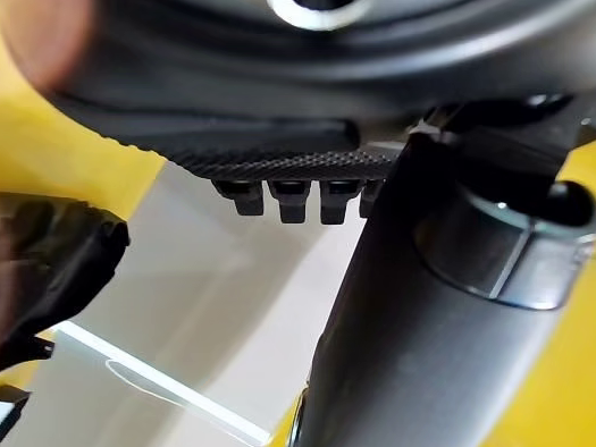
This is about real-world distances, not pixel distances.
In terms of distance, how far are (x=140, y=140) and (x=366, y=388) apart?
63 mm

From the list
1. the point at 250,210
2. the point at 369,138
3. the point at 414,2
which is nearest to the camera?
the point at 414,2

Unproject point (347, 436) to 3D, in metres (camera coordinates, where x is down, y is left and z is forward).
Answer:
(0.044, -0.010, 0.068)

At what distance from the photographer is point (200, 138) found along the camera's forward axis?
2.62 inches

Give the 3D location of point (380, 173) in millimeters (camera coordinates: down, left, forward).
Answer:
(-14, -23, 96)

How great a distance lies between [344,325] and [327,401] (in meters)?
0.018

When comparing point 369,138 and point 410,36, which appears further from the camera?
point 369,138

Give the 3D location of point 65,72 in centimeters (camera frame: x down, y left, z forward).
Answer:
(-2.2, 3.4, 5.4)

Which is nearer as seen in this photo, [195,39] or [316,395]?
[195,39]

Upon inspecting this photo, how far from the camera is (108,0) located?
4.5 centimetres

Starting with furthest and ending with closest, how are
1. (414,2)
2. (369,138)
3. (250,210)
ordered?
(250,210), (369,138), (414,2)

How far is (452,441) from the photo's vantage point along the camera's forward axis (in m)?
0.062

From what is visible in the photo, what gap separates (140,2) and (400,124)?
0.040 meters

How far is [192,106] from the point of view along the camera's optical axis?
2.26 inches

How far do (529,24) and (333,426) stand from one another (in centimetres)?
7.5

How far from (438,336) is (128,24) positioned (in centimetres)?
6.3

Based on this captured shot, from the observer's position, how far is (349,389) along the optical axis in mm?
65

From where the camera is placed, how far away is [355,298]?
0.207 feet

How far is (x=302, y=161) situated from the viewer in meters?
0.088

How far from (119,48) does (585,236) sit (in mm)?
69

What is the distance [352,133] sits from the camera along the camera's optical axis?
0.062 meters

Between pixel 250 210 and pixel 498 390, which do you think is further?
pixel 250 210

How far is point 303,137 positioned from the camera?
0.064 m
